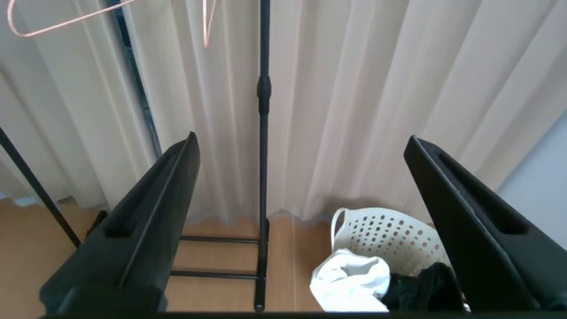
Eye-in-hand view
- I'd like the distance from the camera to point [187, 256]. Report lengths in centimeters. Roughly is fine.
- Somewhere near 121 cm.
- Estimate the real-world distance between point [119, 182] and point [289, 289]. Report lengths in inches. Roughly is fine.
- About 32 in apart.
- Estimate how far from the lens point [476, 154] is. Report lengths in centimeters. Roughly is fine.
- Close to 109 cm.
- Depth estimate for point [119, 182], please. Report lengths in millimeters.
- Maybe 1175 mm.
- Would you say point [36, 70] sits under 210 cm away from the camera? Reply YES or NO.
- YES
